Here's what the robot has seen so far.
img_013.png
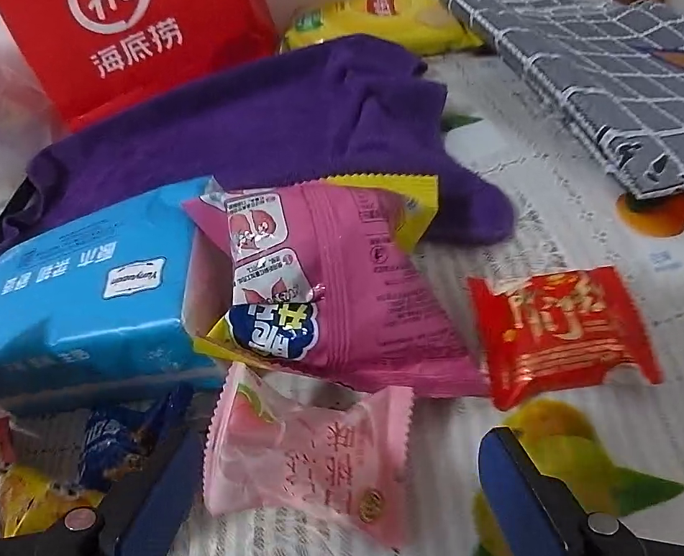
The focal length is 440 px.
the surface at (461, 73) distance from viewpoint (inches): 13
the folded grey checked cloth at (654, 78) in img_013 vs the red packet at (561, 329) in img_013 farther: folded grey checked cloth
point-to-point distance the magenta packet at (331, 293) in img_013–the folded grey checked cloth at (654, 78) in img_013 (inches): 12
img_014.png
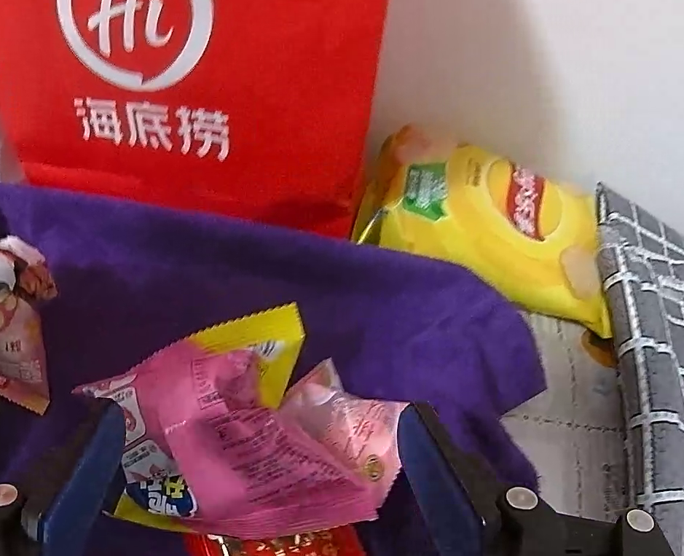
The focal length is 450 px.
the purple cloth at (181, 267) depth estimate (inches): 10
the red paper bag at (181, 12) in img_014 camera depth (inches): 6
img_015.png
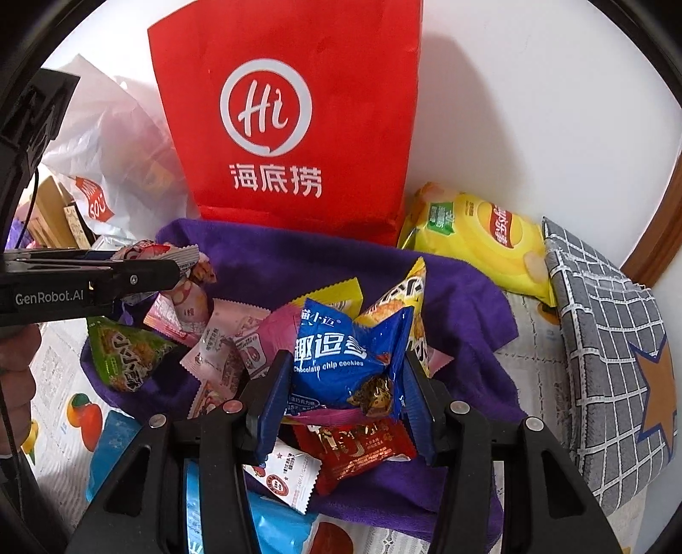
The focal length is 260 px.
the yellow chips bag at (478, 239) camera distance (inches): 9
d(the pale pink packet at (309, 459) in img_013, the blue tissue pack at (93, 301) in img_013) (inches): 4
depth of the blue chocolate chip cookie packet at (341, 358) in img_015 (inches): 4
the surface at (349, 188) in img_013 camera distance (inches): 6
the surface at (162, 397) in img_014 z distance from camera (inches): 6
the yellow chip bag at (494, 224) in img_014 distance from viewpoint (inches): 10
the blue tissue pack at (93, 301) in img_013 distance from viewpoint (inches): 6
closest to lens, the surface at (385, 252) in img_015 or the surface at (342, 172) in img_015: surface at (342, 172) in img_015
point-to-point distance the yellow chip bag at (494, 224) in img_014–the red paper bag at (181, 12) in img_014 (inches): 8
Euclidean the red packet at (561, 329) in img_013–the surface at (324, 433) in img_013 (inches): 3
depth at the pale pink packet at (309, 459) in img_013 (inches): 5
